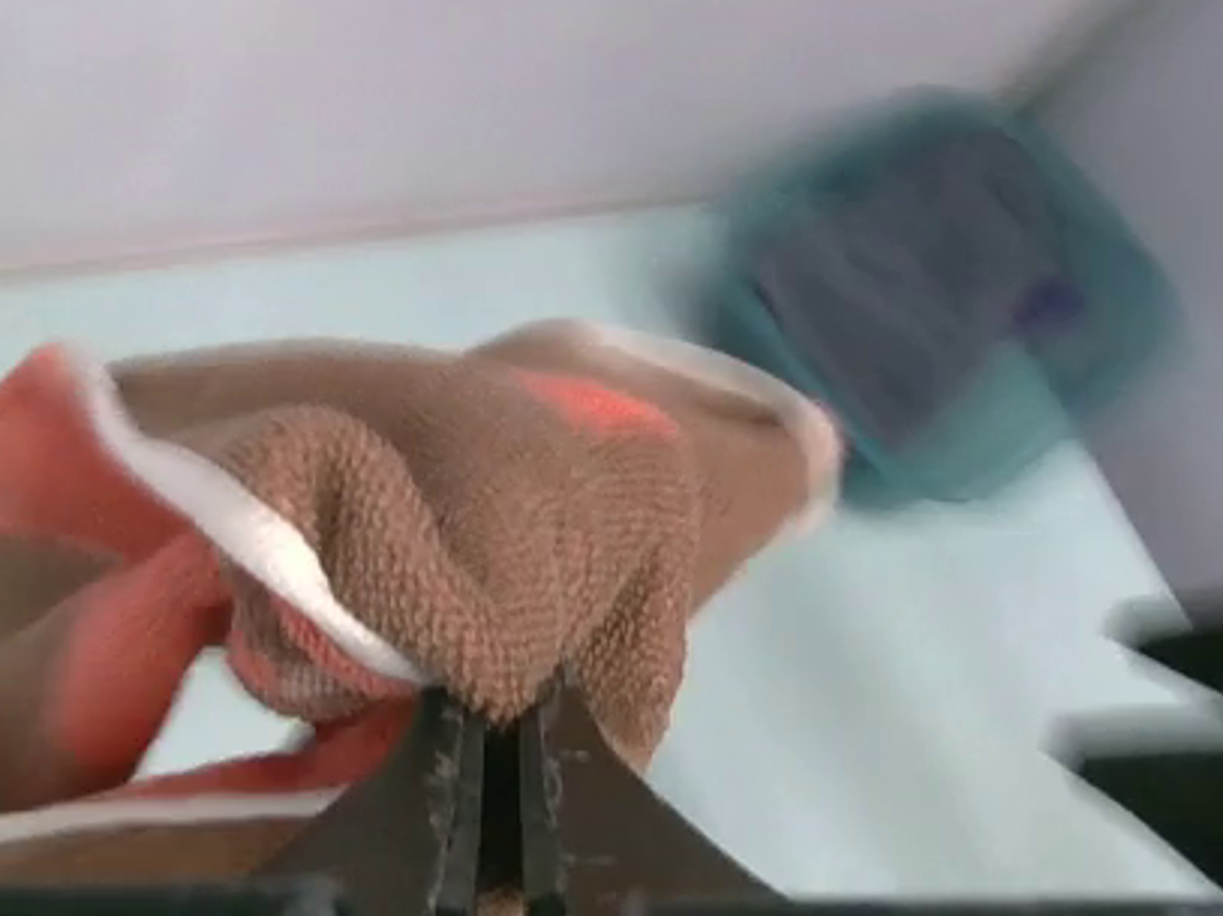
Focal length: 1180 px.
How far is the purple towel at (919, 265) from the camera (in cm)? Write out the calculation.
True span ≈ 14.0 cm
Opposite edges: (867, 190), (986, 360)
Apparent span = √((986 − 867)² + (360 − 190)²) = 208 px
Distance from the camera = focal length × true span / apparent span = 1180 × 14.0 / 208 = 79.4 cm
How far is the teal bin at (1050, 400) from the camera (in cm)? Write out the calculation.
True span ≈ 25.9 cm
Opposite edges: (802, 152), (1057, 443)
Apparent span = √((1057 − 802)² + (443 − 152)²) = 387 px
Distance from the camera = focal length × true span / apparent span = 1180 × 25.9 / 387 = 79.0 cm
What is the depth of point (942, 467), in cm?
72.1
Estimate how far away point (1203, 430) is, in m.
0.821
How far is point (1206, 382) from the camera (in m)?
0.813
